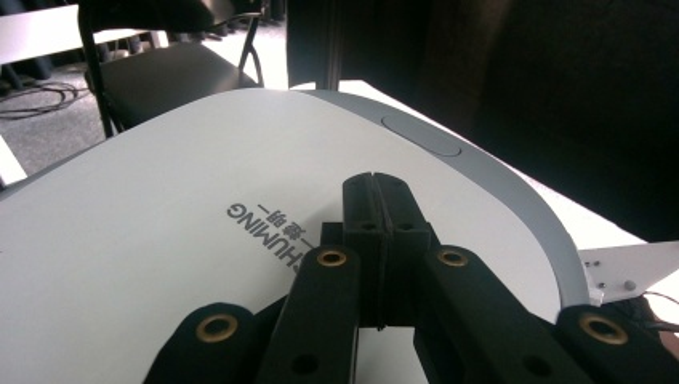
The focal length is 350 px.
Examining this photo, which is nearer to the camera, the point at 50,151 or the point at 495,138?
the point at 495,138

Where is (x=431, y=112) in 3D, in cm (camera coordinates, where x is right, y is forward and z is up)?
(35.9, 136.0, 31.2)

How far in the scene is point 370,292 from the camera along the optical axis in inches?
3.21

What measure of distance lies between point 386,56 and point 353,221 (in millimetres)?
1424

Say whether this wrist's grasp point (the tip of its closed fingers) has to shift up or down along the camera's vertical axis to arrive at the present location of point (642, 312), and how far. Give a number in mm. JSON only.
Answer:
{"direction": "down", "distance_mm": 83}

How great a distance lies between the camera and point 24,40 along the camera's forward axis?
1.360m

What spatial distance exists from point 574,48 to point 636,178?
42.2 cm

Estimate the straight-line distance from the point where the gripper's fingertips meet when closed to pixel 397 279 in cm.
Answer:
3.5

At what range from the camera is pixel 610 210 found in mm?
1097

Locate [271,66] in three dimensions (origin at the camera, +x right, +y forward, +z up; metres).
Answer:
(-0.363, 1.848, 0.672)

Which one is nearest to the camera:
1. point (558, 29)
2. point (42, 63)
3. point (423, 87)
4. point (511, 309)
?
point (511, 309)

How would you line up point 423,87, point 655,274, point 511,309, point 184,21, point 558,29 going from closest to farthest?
point 511,309, point 655,274, point 184,21, point 558,29, point 423,87

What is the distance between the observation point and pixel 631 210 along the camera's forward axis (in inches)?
41.70

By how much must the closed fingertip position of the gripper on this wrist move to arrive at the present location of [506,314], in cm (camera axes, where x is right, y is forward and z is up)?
(1.8, -5.6, -1.3)

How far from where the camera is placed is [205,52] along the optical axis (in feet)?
3.617

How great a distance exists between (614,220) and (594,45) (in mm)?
551

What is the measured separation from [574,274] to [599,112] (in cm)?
113.1

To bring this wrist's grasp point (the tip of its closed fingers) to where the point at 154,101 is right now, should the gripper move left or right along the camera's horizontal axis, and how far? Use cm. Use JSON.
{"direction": "left", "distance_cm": 48.6}

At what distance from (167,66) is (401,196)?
111.8 cm

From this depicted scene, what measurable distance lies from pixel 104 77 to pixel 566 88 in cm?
129.8

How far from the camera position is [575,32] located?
3.077 feet

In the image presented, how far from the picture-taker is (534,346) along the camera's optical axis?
5.1 cm

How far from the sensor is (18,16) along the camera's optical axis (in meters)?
1.324

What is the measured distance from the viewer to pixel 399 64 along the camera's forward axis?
135.8cm

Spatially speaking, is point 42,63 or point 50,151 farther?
point 42,63

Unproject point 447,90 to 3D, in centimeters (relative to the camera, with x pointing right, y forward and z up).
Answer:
(39.5, 126.9, 37.4)

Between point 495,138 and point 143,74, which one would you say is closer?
point 143,74
